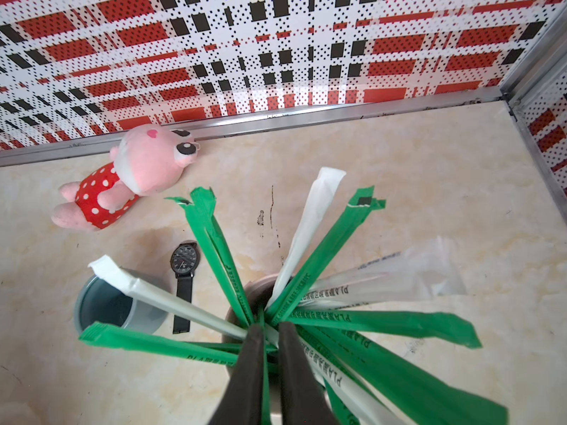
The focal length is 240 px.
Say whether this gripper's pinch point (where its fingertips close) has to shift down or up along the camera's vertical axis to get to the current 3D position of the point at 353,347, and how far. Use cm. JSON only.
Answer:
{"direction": "down", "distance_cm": 2.8}

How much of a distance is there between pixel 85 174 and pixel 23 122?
0.602 ft

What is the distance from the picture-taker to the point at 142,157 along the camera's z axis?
1.010 ft

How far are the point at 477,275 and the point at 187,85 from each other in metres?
0.496

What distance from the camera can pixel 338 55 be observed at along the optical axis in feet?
1.218

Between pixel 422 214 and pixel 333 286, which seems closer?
pixel 333 286

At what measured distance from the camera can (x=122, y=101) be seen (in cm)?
41.6

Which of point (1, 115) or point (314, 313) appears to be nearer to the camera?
point (314, 313)

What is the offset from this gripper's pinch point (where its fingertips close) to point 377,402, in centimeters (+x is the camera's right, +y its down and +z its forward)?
(5.0, 3.5, 2.3)

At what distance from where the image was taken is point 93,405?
0.282 metres

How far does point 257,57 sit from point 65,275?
43.3 centimetres

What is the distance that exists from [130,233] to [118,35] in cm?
26.7

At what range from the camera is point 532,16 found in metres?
0.327

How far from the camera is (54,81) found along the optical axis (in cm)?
36.6

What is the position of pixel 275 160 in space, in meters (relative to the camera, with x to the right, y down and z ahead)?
(-0.013, -0.078, 0.383)

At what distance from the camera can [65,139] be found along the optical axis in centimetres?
47.9

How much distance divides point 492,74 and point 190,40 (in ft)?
1.553

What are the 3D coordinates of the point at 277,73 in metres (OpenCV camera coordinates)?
(-0.011, -0.216, 0.395)

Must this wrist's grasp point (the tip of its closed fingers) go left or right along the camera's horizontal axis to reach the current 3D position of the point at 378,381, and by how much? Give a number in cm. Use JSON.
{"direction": "right", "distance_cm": 5.3}

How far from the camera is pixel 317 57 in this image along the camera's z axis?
373mm

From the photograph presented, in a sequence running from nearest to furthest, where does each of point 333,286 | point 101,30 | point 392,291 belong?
point 392,291, point 333,286, point 101,30

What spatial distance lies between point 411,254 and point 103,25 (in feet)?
1.437

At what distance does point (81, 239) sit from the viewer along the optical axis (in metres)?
0.363

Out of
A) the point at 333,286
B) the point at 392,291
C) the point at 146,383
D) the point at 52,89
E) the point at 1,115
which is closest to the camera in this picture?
the point at 392,291

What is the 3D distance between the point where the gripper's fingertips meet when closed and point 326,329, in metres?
0.097

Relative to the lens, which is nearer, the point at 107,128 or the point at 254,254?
the point at 254,254

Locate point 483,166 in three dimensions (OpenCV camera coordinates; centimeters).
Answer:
(27.6, -5.9, 34.9)
